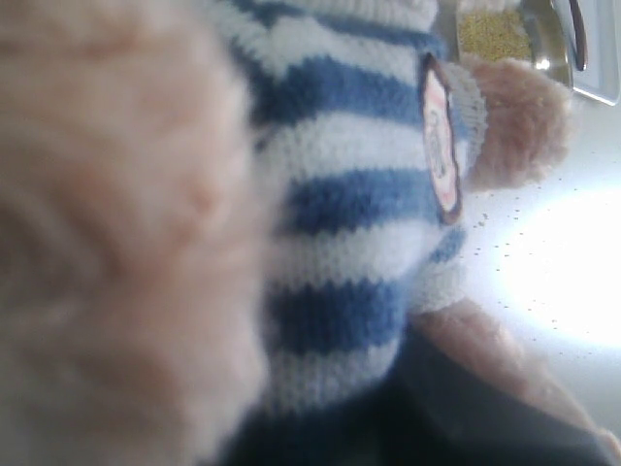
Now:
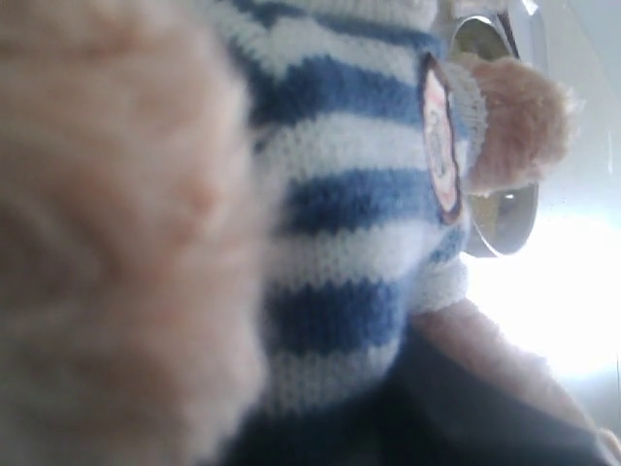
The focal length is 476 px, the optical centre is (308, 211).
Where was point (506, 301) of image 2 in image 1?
[552, 235]
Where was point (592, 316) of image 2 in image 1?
out of view
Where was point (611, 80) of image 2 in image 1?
out of view
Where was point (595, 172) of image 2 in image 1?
out of view
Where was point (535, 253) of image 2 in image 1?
[588, 193]
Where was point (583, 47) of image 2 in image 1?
out of view
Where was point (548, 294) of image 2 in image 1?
[606, 235]
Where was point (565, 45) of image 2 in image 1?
out of view
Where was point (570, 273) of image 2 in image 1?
out of view
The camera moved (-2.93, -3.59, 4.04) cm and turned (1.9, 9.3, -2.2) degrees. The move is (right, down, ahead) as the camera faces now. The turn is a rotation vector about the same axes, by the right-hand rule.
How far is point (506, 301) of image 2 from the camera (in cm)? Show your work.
Match in image 1: (552, 235)
Lens distortion: small
With the camera's turn undone = (552, 235) rotated by (-1.9, -9.3, 2.2) degrees = (460, 256)
Disparity in x = 460 - 506 = -46 px
Pixels from centre = 460 - 308 = 152 px
Depth = (focal length · move right - pixels from centre · move ahead) / disparity = (476 · (-2.93) - 152 · 4.04) / (-46) = (-1394.68 - 614.08) / (-46) = -2008.76 / (-46) = 43.7 cm
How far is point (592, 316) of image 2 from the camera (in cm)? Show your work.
Match in image 1: out of view, so can't triangulate
Depth by eye ≈ 65.3 cm
